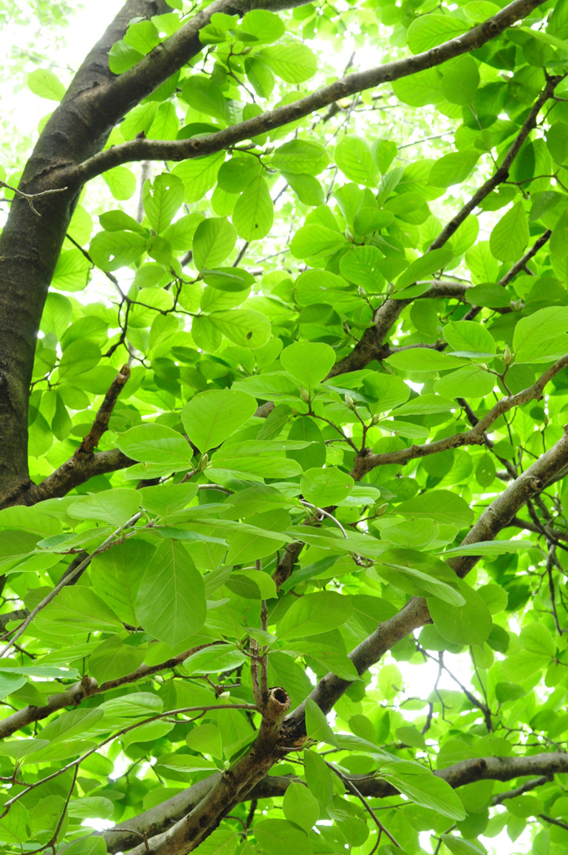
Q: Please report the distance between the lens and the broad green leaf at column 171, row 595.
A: about 83.9 cm
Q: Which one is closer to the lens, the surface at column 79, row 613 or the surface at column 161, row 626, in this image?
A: the surface at column 161, row 626
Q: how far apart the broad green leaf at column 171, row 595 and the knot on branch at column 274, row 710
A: about 23.3 cm
